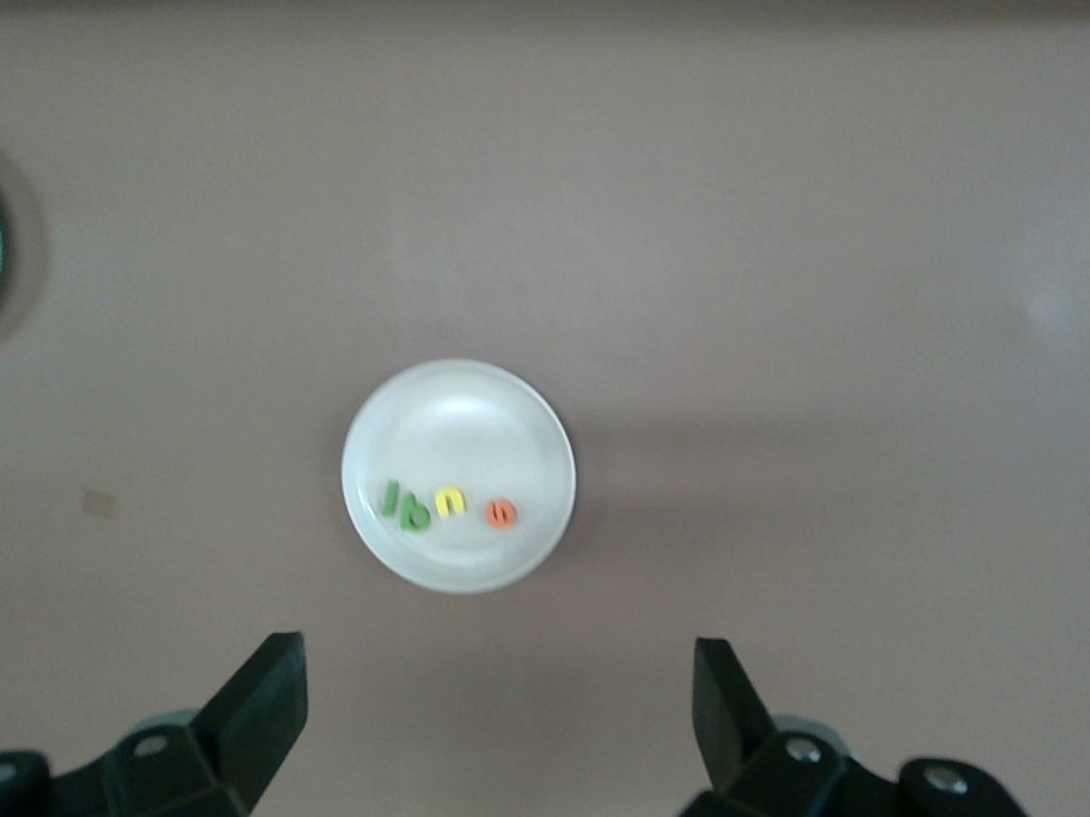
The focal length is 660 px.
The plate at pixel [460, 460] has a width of 19.9 centimetres.
